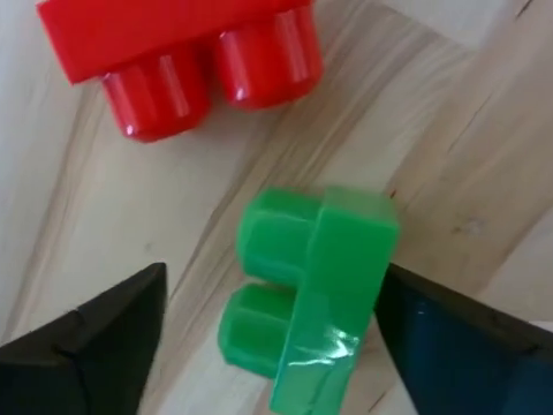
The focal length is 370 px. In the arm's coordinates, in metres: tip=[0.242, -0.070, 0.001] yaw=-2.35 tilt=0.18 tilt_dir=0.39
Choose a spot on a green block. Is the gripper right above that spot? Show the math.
Green block: at (309, 293)
Where the gripper would land: (271, 276)
Gap right in the image ≈ 0.010 m
Gap up in the image ≈ 0.004 m
Image right, in the arm's axes = (cos(yaw), sin(yaw)) = (cos(-2.35), sin(-2.35)) = (-0.703, -0.711)
Image up, in the arm's axes = (-sin(yaw), cos(yaw)) = (0.711, -0.703)
Move = gap right · image right + gap up · image up = 0.010 · (-0.703, -0.711) + 0.004 · (0.711, -0.703) = (-0.004, -0.010) m
Goal = tip + move = (0.242, -0.070) + (-0.004, -0.010) = (0.238, -0.080) m
Length of the move = √((-0.004)² + (-0.010)²) = 0.011 m
Lined up (within 0.02 m)? 0.011 < 0.02, so yes
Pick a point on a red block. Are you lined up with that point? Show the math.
Red block: at (182, 47)
Where the gripper would land: (271, 276)
Gap right in the image ≈ -0.022 m
Gap up in the image ≈ 0.061 m
Image right, in the arm's axes = (cos(yaw), sin(yaw)) = (cos(-2.35), sin(-2.35)) = (-0.703, -0.711)
Image up, in the arm's axes = (-sin(yaw), cos(yaw)) = (0.711, -0.703)
Move = gap right · image right + gap up · image up = -0.022 · (-0.703, -0.711) + 0.061 · (0.711, -0.703) = (0.059, -0.027) m
Goal = tip + move = (0.242, -0.070) + (0.059, -0.027) = (0.301, -0.097) m
Length of the move = √(0.059² + (-0.027)²) = 0.065 m
Lined up (within 0.02 m)? 0.065 ≥ 0.02, so no
